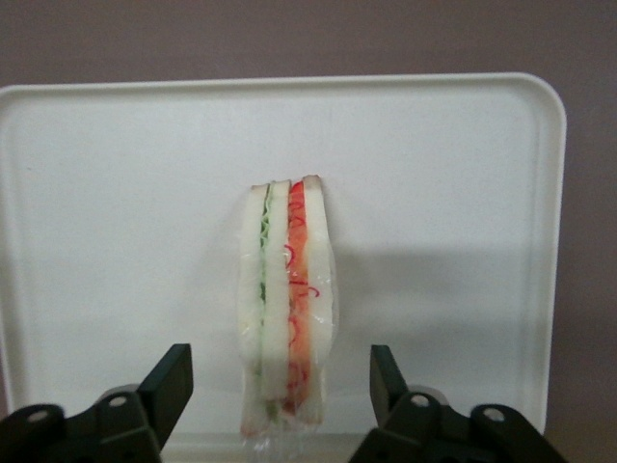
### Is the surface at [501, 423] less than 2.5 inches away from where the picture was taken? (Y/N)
N

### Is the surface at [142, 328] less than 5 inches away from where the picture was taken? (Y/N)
N

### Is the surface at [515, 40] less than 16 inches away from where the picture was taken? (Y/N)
Y

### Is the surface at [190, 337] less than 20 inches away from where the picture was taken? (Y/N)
Y

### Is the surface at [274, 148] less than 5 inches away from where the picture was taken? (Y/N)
N

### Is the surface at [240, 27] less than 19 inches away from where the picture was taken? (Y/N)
Y

